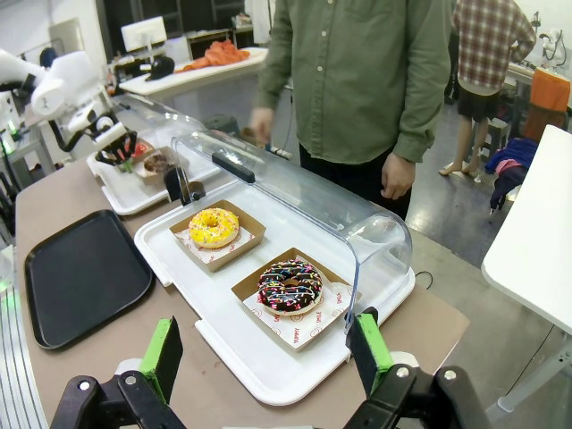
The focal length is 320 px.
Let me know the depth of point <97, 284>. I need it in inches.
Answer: Seen from the camera, point <97, 284> lies at a depth of 20.8 inches.
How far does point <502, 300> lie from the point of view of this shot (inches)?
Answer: In camera coordinates, point <502, 300> has a depth of 48.8 inches.
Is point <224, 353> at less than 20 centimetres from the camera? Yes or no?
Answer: No.
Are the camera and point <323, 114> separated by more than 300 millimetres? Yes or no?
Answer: Yes.
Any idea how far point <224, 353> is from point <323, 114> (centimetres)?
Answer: Point <323, 114> lies at a distance from point <224, 353> of about 59.1 centimetres.
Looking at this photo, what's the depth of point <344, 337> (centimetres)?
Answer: The range from the camera to point <344, 337> is 40.8 centimetres.
